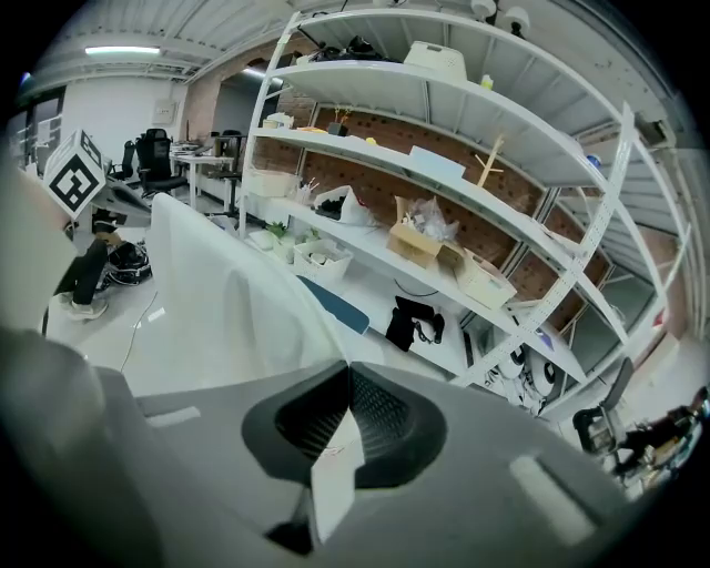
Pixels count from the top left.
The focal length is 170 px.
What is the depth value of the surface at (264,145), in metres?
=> 1.470
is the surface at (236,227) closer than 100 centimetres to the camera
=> no
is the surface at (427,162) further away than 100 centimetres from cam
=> no
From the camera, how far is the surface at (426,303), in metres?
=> 1.326
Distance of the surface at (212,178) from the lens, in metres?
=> 1.152
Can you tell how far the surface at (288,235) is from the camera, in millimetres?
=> 1222
